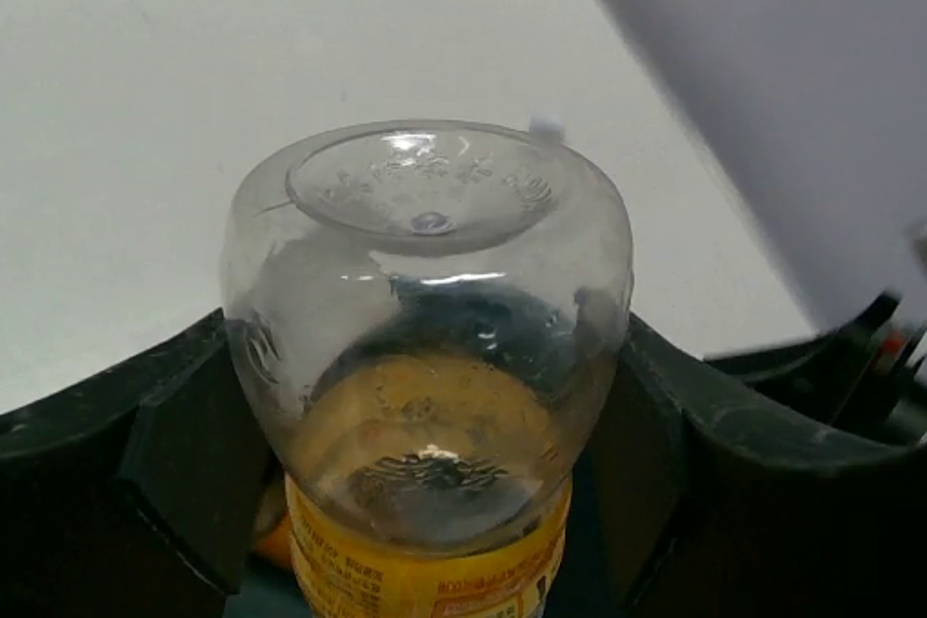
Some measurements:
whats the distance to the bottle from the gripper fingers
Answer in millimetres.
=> 45 mm
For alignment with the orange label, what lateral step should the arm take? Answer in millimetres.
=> 5 mm left
